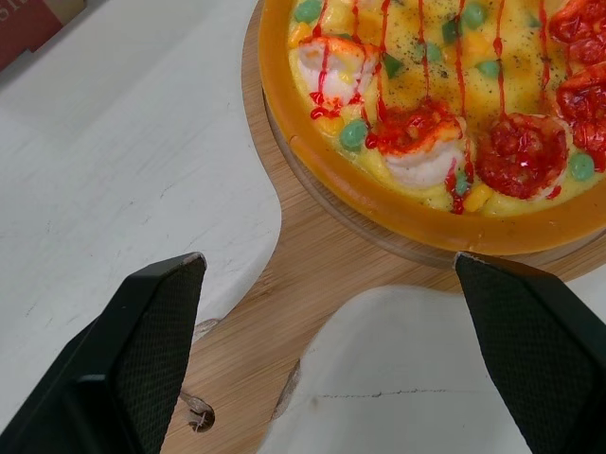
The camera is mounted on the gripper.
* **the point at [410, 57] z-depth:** 13.5 centimeters
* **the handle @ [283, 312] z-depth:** 13.8 centimeters
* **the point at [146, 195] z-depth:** 15.6 centimeters
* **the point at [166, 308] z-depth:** 7.6 centimeters
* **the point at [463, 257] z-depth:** 9.7 centimeters
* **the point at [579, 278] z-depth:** 13.5 centimeters
